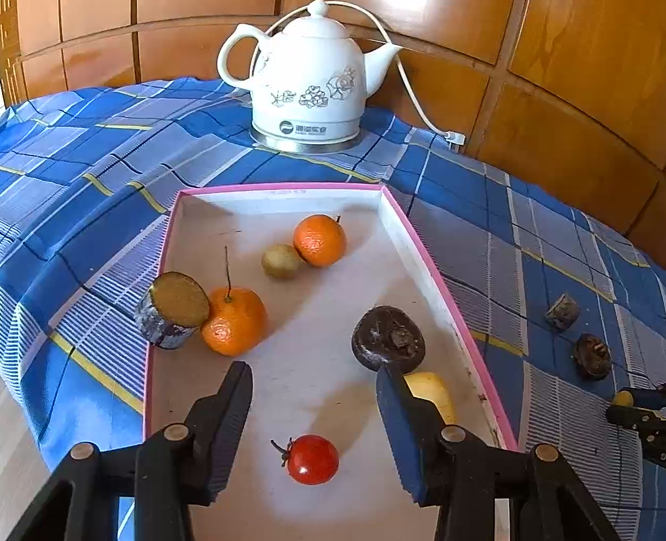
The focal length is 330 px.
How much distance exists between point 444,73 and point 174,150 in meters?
0.421

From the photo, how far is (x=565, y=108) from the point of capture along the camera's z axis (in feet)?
1.286

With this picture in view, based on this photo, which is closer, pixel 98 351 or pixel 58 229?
pixel 98 351

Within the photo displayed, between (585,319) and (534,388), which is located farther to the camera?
(585,319)

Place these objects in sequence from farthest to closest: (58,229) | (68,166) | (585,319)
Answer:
(68,166) > (585,319) > (58,229)

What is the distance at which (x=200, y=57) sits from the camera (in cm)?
54.0

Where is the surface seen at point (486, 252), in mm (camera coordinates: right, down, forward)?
(160, -20, 314)

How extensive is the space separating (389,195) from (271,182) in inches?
4.92

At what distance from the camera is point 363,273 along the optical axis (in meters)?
0.254

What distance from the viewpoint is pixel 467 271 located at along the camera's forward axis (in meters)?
0.285

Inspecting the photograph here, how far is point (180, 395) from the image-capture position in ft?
0.539

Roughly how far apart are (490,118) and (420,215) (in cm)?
29.6

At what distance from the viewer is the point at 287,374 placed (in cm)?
18.7

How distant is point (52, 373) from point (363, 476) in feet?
0.699

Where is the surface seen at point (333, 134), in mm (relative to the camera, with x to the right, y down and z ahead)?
(3, -171, 386)

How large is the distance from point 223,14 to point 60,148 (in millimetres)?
387

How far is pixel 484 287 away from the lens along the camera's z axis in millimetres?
275

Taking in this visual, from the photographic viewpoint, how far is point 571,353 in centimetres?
24.1

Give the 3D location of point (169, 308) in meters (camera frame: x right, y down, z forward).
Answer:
(-0.081, 0.019, 0.149)

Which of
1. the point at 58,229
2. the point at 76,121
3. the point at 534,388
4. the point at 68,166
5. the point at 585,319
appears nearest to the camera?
the point at 534,388

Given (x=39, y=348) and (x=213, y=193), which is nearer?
(x=39, y=348)

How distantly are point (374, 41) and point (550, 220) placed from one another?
39.0 centimetres

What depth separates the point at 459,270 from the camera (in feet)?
0.927
